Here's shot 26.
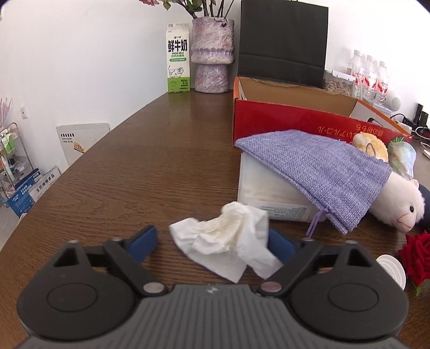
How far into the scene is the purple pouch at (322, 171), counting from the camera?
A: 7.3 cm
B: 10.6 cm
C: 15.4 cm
C
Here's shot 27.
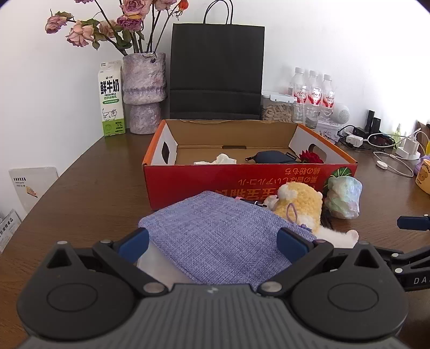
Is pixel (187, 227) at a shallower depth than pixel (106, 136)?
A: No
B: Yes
B
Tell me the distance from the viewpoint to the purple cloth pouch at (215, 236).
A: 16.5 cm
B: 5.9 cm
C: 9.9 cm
A
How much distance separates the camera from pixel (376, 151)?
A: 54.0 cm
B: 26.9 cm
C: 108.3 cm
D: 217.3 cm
A
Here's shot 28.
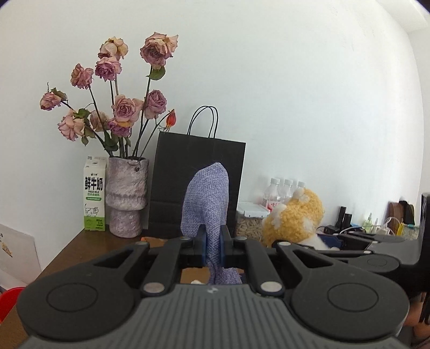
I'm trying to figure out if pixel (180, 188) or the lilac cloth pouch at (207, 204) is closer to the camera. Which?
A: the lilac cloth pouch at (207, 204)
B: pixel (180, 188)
A
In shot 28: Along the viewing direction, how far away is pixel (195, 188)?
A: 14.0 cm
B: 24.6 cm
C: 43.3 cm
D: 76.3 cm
A
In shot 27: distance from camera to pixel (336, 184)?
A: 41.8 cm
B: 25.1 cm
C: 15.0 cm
B
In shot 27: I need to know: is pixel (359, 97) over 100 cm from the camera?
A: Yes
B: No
B
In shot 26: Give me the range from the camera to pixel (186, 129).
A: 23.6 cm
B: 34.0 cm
B
